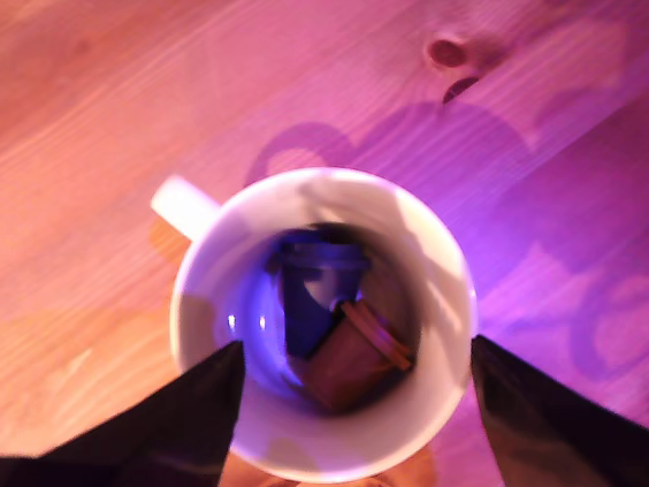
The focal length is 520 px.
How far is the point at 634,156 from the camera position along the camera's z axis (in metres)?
0.226

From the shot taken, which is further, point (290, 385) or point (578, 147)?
point (578, 147)

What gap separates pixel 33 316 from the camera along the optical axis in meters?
0.219

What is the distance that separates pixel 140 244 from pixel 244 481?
0.106 meters

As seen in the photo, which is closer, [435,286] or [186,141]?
[435,286]

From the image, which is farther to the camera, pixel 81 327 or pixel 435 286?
pixel 81 327

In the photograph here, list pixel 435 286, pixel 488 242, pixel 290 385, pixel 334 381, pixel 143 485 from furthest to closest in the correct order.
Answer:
pixel 488 242
pixel 290 385
pixel 334 381
pixel 435 286
pixel 143 485

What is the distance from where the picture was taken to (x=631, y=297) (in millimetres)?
218

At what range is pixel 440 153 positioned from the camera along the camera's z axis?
22.7 cm

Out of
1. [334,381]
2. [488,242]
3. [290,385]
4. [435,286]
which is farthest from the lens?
[488,242]

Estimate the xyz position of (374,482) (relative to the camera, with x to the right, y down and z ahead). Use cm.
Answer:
(2.0, 9.6, 20.9)

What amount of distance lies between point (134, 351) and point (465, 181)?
0.157 meters

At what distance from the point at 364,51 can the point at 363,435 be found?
0.165m

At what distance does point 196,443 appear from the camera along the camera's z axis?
98 mm

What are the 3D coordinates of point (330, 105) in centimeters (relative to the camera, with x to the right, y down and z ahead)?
(0.3, -6.1, 23.0)

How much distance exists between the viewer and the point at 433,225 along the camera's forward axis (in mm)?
140

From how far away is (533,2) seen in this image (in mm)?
235

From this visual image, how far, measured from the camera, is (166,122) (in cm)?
23.0

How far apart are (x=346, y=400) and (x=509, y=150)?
129 millimetres

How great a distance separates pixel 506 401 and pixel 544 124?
16.3cm

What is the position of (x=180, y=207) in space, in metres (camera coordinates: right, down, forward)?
(-0.043, -0.011, 0.155)

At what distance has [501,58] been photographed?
232 millimetres

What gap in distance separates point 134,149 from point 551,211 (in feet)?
0.600
